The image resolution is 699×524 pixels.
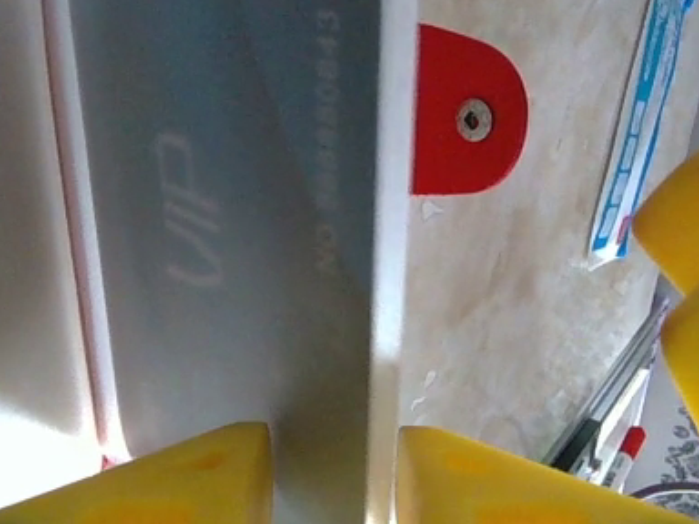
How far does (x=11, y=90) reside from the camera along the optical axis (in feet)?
0.328

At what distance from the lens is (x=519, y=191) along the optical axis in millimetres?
290

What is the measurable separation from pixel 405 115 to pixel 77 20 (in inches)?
2.18

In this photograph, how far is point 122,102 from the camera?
0.100 meters

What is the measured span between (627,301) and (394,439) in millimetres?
484

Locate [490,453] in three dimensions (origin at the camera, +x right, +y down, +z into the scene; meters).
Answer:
(0.016, 0.021, 0.083)

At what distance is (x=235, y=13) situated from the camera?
0.079 meters

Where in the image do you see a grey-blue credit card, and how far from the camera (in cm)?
(232, 175), 9.0 cm

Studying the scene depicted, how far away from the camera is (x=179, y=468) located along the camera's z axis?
78 mm

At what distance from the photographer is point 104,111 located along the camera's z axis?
0.104m

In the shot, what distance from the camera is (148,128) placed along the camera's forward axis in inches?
3.86

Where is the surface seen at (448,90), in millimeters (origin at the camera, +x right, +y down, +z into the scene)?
(22, -38, 157)

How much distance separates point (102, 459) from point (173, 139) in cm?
7.4

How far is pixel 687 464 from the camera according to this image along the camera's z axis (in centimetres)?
73.6

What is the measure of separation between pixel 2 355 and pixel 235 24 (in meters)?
0.069

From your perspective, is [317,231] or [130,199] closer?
[317,231]

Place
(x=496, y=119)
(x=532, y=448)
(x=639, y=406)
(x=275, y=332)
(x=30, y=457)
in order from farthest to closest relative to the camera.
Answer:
(x=639, y=406) → (x=532, y=448) → (x=496, y=119) → (x=30, y=457) → (x=275, y=332)

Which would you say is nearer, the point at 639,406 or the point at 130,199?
the point at 130,199
